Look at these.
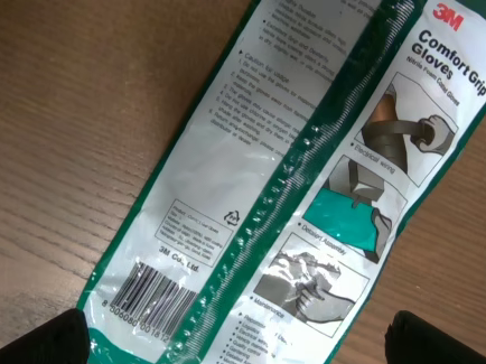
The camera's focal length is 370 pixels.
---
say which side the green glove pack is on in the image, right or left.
Right
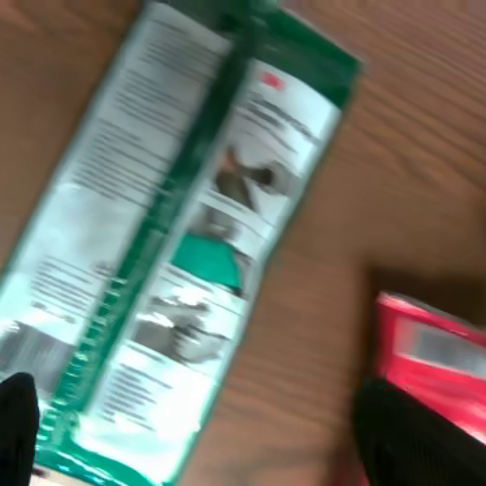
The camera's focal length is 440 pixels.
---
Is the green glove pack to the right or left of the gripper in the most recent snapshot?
Left
